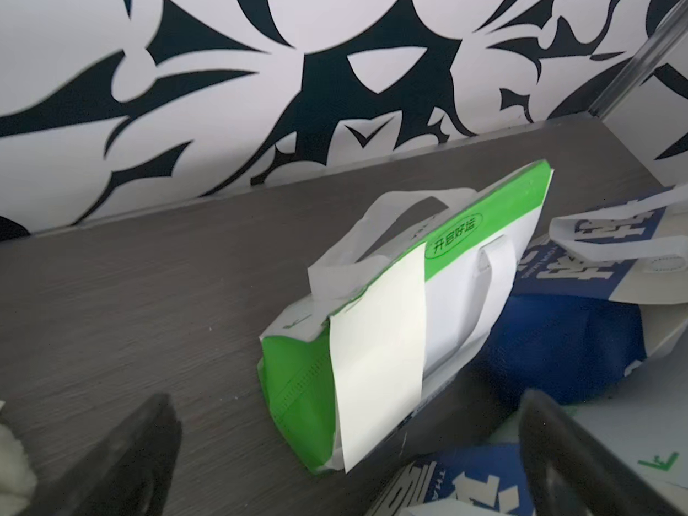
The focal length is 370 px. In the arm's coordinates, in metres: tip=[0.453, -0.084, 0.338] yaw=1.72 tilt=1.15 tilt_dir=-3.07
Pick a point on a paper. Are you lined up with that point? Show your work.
Paper: at (380, 326)
Spot straight below the gripper: (282, 490)
Offset right in the picture: about 0.036 m
Offset up in the picture: about 0.056 m
Picture right, in the arm's axes = (cos(yaw), sin(yaw)) = (cos(1.72), sin(1.72)) = (-0.149, 0.989)
Picture up, in the arm's axes = (-sin(yaw), cos(yaw)) = (-0.989, -0.149)
Move = offset right * picture right + offset up * picture up = 0.036 * (-0.149, 0.989) + 0.056 * (-0.989, -0.149) = (-0.061, 0.027) m
Goal = tip + move = (0.453, -0.084) + (-0.061, 0.027) = (0.392, -0.057) m
Distance to move = sqrt((-0.061)^2 + 0.027^2) = 0.067 m
Lined up (within 0.02 m)? 0.067 >= 0.02, so no
